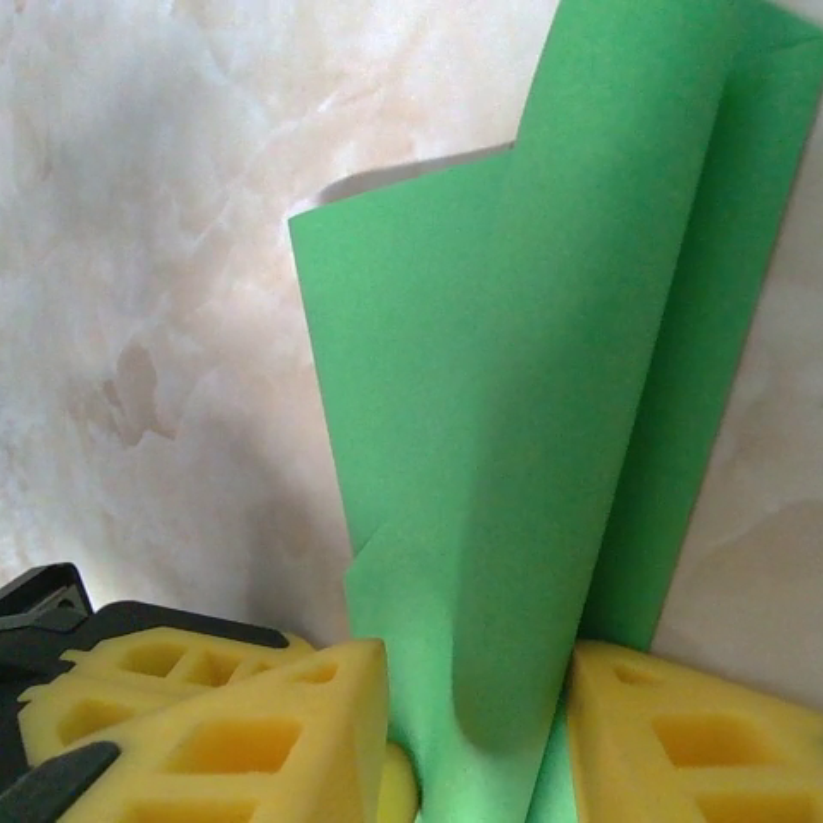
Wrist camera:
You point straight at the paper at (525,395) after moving 1 cm to the right and 4 cm up.
